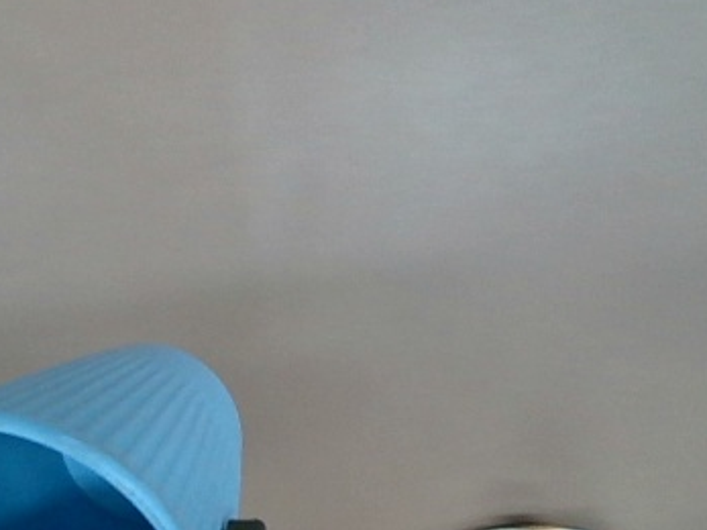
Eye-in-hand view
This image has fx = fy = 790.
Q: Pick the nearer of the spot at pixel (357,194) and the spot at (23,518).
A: the spot at (23,518)
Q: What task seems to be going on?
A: Unclear; possibly handling tabletop objects.
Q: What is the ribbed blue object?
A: It looks like a hollow, cup-like container lying on its side.
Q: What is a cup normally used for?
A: A cup is normally used for holding drinks.
